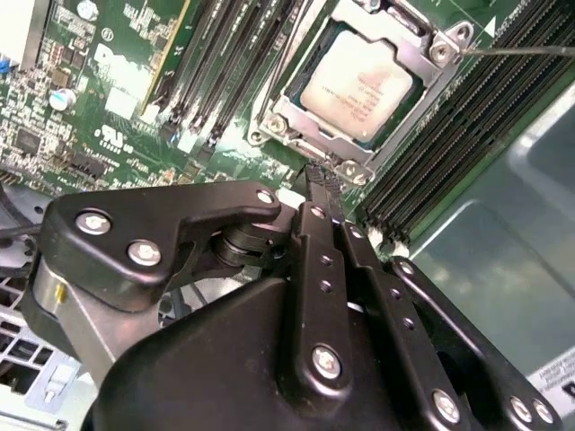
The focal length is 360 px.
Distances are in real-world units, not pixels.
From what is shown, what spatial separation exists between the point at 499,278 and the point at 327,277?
11.9cm

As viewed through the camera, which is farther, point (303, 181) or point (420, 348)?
point (303, 181)

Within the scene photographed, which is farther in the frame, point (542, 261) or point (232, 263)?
point (542, 261)

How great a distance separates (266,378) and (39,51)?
18.5cm

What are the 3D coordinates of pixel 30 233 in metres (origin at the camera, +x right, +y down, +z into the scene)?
(-0.143, 0.011, 0.198)

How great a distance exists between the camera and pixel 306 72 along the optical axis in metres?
0.169

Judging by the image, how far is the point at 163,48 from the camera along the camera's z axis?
16.5 cm

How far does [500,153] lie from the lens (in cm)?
19.4

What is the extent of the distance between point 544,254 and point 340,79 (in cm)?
11.8

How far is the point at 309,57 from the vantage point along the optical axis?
166mm

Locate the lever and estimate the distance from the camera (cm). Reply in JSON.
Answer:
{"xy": [521, 50], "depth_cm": 13.6}

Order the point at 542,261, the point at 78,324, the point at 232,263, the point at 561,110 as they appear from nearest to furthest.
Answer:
the point at 78,324
the point at 232,263
the point at 542,261
the point at 561,110

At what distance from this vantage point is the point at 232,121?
0.600 feet

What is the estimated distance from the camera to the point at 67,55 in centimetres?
16.5

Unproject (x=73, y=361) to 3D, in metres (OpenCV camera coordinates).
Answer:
(-0.124, 0.086, 0.206)

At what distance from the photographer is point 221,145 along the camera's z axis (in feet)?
0.628

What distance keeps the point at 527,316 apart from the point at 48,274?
167mm

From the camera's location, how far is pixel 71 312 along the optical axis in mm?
68
